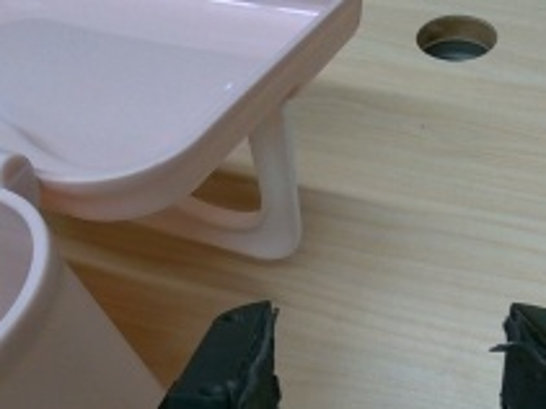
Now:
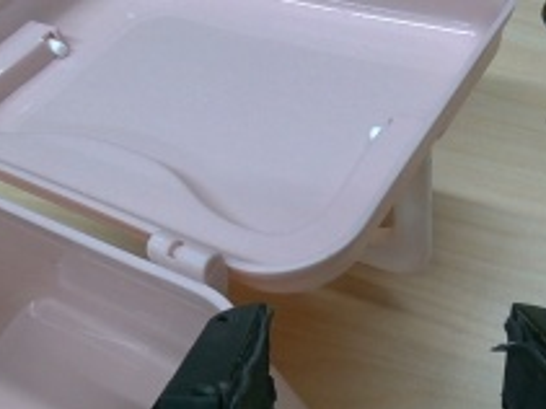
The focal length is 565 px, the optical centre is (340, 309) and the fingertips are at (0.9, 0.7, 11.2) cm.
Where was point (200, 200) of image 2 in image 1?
[33, 144]
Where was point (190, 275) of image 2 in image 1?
out of view
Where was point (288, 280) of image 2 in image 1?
[109, 197]
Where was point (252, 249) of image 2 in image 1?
[74, 173]
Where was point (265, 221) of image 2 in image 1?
[98, 160]
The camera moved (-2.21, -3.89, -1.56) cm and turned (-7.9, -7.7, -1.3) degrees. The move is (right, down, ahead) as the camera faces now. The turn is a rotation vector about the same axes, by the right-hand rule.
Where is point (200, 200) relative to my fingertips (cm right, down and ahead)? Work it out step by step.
Match in image 1: (33, 144)
Lens distortion: small
Corrected for the turn = (33, 144) rotated by (7.9, 7.7, 1.3) degrees = (117, 62)
Parallax in y = 62 − 200 = -138 px
Pixels from centre = 62 − 309 = -247 px
Depth = (focal length × move down − pixels from centre × move ahead) ÷ parallax = (565 × (-3.89) − (-247) × (-1.56)) ÷ (-138) = (-2197.85 − 385.32) ÷ (-138) = -2583.17 ÷ (-138) = 18.7 cm
Right of the camera = (x − centre x) × depth ÷ focal length = (200 − 340) × 18.7 ÷ 565 = -4.6 cm
Down from the camera = (y − centre y) × depth ÷ focal length = (200 − 309) × 18.7 ÷ 565 = -3.6 cm
Offset = (right, down, depth) − fingertips = (-4.6, -3.6, 18.7) − (0.9, 0.7, 11.2) = (-5.5, -4.3, 7.5) cm
If I closed now, would that point be between the fingertips? no
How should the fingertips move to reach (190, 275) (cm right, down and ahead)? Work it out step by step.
Match in image 1: out of view, so can't triangulate
Depth by eye ≈ 14.5 cm
Right of the camera = (x − centre x) × depth ÷ focal length = (190 − 340) × 14.5 ÷ 565 = -3.8 cm
Down from the camera = (y − centre y) × depth ÷ focal length = (275 − 309) × 14.5 ÷ 565 = -0.9 cm
Offset = (right, down, depth) − fingertips = (-3.8, -0.9, 14.5) − (0.9, 0.7, 11.2) = (-4.7, -1.6, 3.3) cm
If I closed now, would that point be between the fingertips? no
